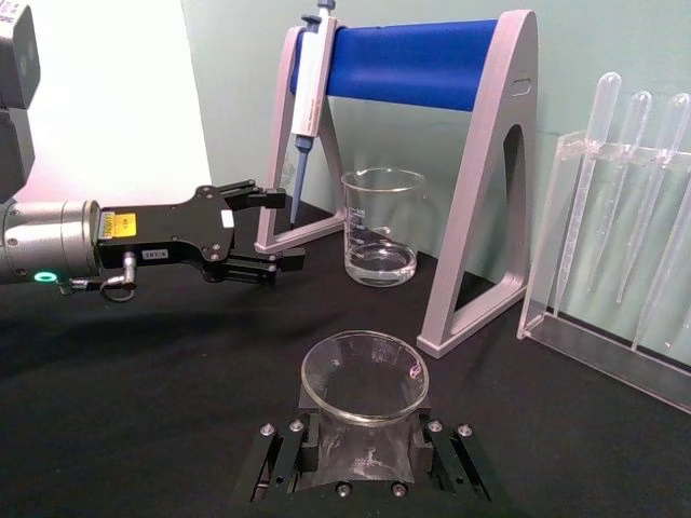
Q1. Guess how far the spot at x=273, y=240 is from the lens. Measure in inches.
A1. 22.5

Q2. Distance from camera: which is greater, the spot at x=659, y=369 or the pipette located at x=306, y=98?
A2. pipette located at x=306, y=98

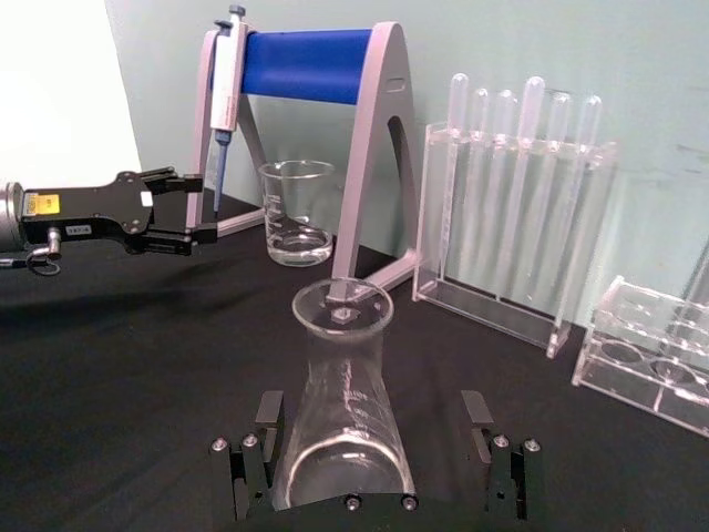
Q3. Guess how far the spot at x=604, y=358 is from the lens. Measure in inches.
A3. 14.0

Q4. Distance from camera: which is greater, the spot at x=108, y=328 or the spot at x=199, y=88?
A4. spot at x=199, y=88

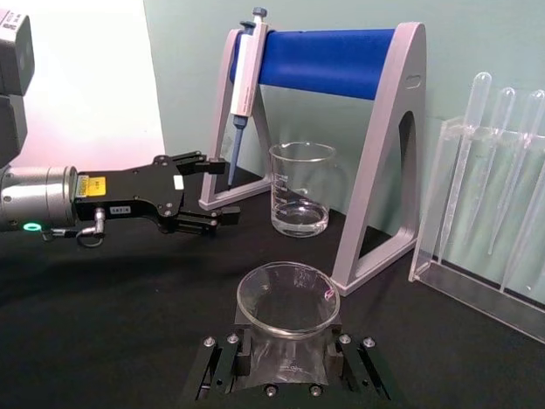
Q5. Guess how far the pipette located at x=242, y=82 is from the lens. Measure in inches.
A5. 18.0

Q6. Distance from camera: which is greater, the spot at x=322, y=130 or the spot at x=96, y=347?
A6. spot at x=322, y=130

